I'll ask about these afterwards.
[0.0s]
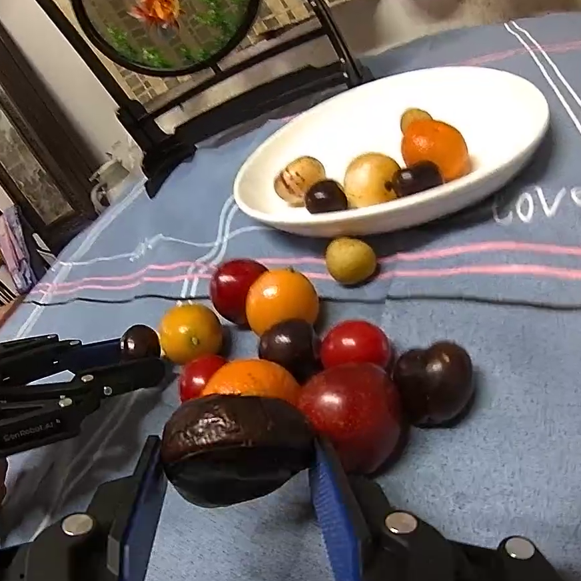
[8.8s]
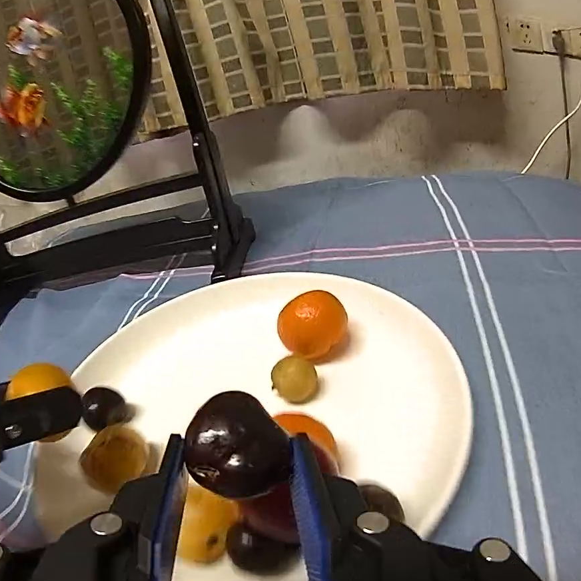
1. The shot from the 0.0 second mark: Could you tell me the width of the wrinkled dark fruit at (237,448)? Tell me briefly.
Close to 4.2 cm.
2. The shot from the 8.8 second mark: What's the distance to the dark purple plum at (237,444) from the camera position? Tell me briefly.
Roughly 11.2 cm.
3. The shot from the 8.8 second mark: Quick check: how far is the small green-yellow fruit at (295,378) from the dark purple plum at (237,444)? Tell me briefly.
Straight line: 12.9 cm.
